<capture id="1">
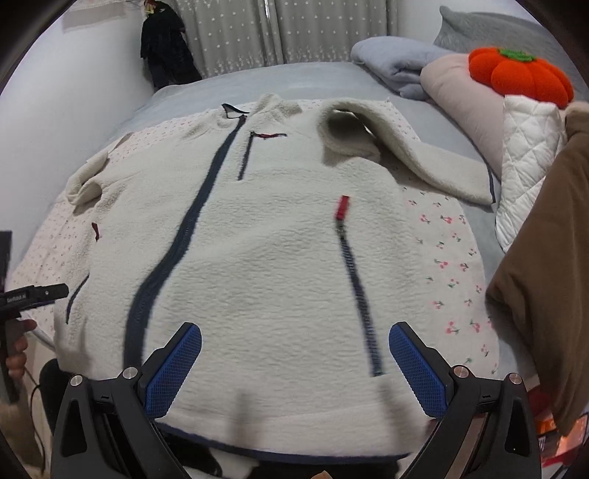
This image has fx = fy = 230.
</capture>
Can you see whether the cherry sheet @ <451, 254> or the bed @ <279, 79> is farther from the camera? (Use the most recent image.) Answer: bed
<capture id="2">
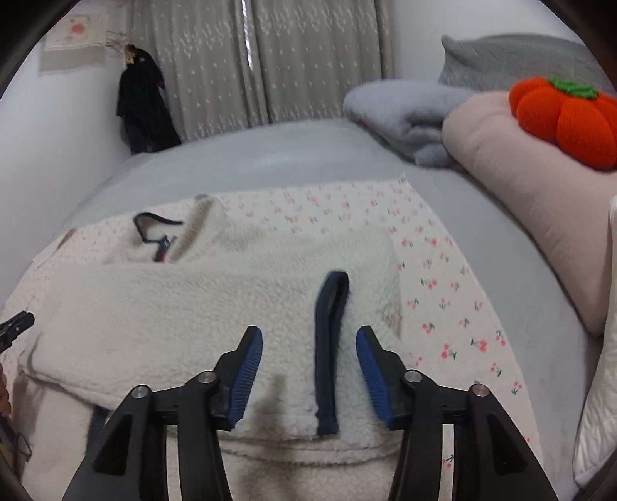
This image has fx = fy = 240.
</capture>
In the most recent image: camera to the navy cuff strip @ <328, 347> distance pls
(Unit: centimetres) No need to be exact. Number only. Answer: 13
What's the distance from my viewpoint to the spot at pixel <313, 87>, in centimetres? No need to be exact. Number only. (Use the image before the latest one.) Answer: 62
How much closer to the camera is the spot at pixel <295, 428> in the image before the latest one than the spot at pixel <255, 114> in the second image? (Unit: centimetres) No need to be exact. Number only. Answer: 139
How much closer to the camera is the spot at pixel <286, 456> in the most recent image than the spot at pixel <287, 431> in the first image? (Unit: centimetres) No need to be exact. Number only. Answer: 3
